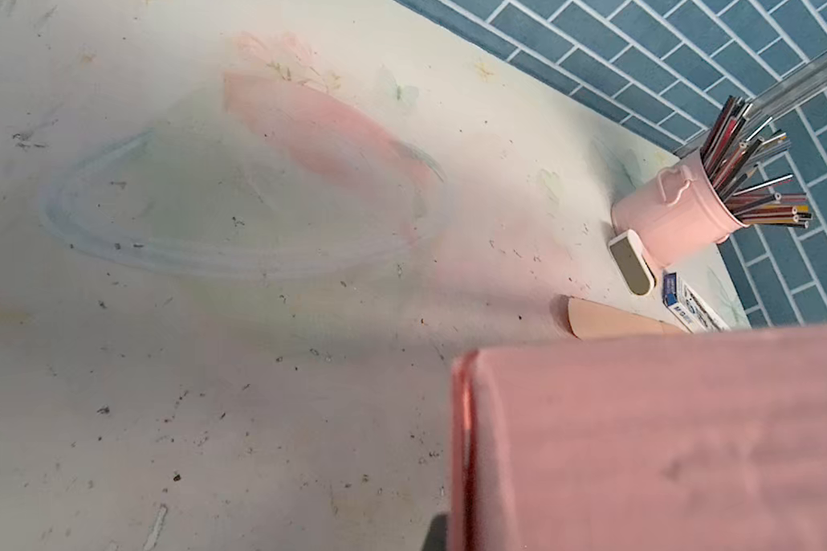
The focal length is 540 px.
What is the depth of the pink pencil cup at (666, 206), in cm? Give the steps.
Real span ≈ 8.6 cm
Edges: (651, 181), (695, 251)
Apparent span = √((695 - 651)² + (251 - 181)²) = 83 px
Depth = focal length · real span / apparent span = 540 · 8.6 / 83 = 56.0 cm
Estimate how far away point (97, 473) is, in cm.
22.4
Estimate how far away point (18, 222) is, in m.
0.247
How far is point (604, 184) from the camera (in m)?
0.664
